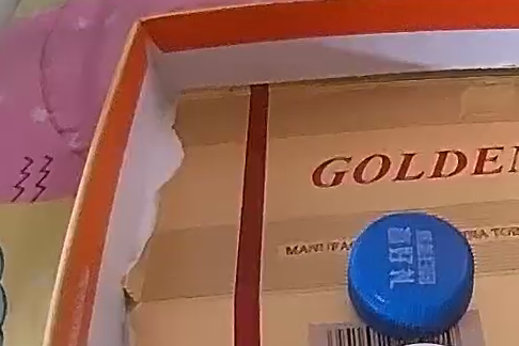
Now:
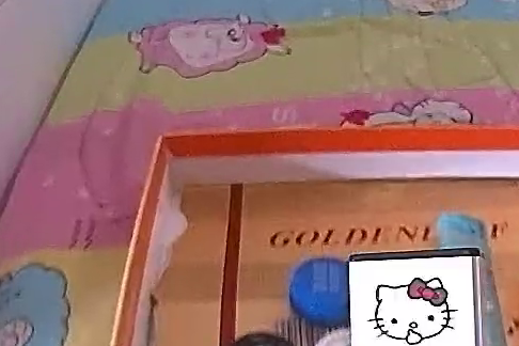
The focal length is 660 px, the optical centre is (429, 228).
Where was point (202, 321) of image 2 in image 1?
[207, 336]
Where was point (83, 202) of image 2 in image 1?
[39, 128]
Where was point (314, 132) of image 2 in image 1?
[373, 2]
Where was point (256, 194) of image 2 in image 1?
[291, 101]
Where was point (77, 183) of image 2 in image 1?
[33, 100]
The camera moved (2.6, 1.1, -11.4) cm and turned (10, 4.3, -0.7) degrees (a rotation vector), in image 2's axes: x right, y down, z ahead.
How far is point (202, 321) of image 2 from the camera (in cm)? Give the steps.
Match in image 1: (207, 336)
Lens distortion: too large to triangulate
Depth ≈ 25.4 cm
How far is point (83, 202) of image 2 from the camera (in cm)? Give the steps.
Match in image 1: (39, 128)
Lens distortion: too large to triangulate
Depth ≈ 31.0 cm
